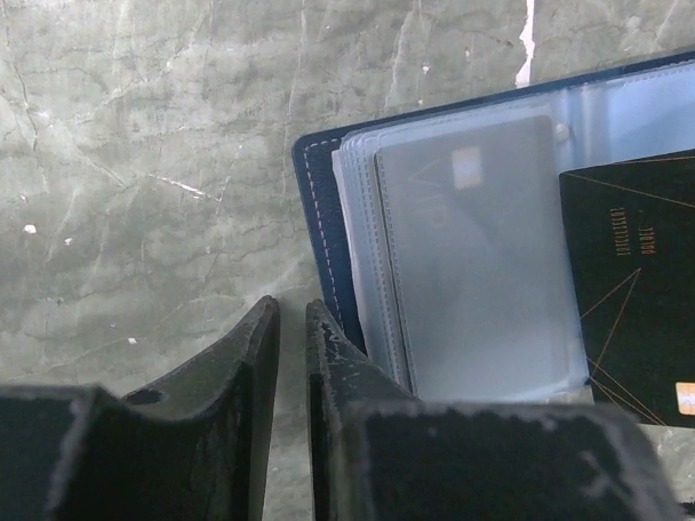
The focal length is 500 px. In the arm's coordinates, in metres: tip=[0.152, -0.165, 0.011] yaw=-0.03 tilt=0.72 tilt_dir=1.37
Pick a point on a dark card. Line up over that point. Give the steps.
Dark card: pixel (681, 217)
Going straight down, the gripper lands at: (289, 301)
Error right in the picture ~ 0.103 m
Error up in the picture ~ 0.029 m
Picture right, in the arm's axes = (cos(yaw), sin(yaw)) = (cos(-0.03), sin(-0.03)) = (1.000, -0.030)
Picture up, in the arm's axes = (-sin(yaw), cos(yaw)) = (0.030, 1.000)
Move = error right * picture right + error up * picture up = 0.103 * (1.000, -0.030) + 0.029 * (0.030, 1.000) = (0.104, 0.026) m
New position = tip + move = (0.152, -0.165) + (0.104, 0.026) = (0.256, -0.139) m
Distance to move = sqrt(0.104**2 + 0.026**2) = 0.107 m
Lined up to begin with (within 0.02 m)? 0.107 >= 0.02, so no
